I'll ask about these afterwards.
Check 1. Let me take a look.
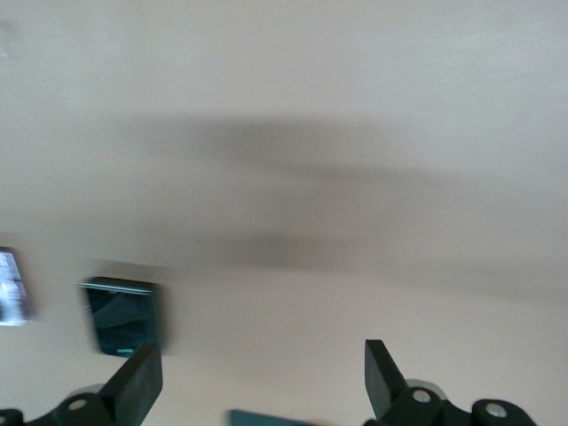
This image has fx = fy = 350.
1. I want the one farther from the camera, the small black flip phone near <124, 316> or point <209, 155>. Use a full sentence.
Of the small black flip phone near <124, 316> and point <209, 155>, the camera is farther from the small black flip phone near <124, 316>.
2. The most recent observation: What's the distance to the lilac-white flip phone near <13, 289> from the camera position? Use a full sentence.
Judging by eye, the lilac-white flip phone near <13, 289> is 14 in from the camera.
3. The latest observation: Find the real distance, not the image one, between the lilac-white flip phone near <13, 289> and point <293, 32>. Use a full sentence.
The straight-line distance between the lilac-white flip phone near <13, 289> and point <293, 32> is 15 in.
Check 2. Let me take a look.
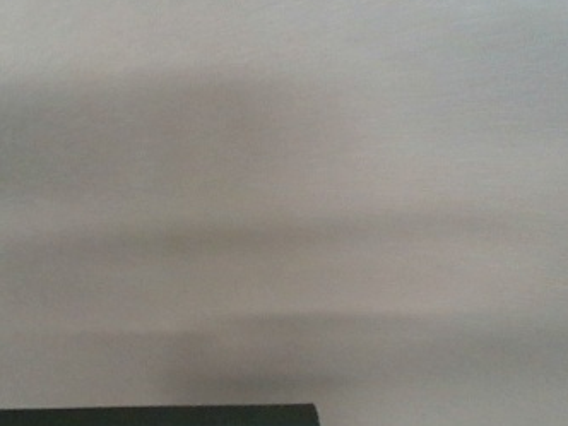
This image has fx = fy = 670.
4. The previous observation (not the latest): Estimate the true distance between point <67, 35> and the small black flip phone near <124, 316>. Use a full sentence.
distance from point <67, 35> to the small black flip phone near <124, 316> is roughly 10 in
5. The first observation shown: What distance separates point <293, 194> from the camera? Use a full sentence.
The scene depth at point <293, 194> is 11 in.
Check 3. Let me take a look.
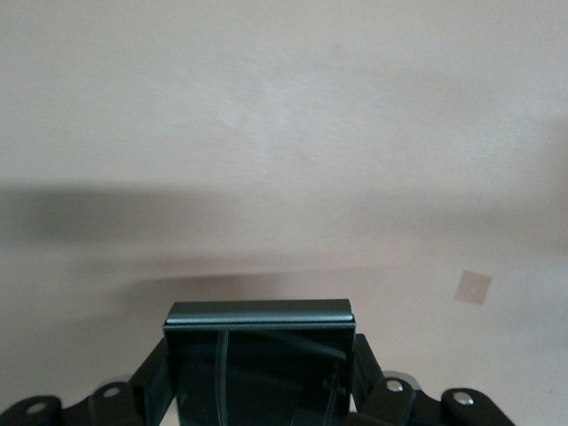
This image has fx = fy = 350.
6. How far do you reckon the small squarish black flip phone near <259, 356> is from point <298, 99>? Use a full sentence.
The distance of the small squarish black flip phone near <259, 356> from point <298, 99> is about 6 in.
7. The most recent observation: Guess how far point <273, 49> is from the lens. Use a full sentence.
Measured from the camera, point <273, 49> is 8 in away.
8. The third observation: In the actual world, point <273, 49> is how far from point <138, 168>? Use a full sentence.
As the crow flies, point <273, 49> to point <138, 168> is 4 in.
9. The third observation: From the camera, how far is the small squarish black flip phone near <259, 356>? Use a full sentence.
The scene depth at the small squarish black flip phone near <259, 356> is 5 in.
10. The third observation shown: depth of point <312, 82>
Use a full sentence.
The distance from the camera to point <312, 82> comes out to 8 in.
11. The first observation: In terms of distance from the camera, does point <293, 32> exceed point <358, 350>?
no
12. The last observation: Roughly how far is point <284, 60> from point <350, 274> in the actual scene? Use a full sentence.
The distance of point <284, 60> from point <350, 274> is about 6 in.
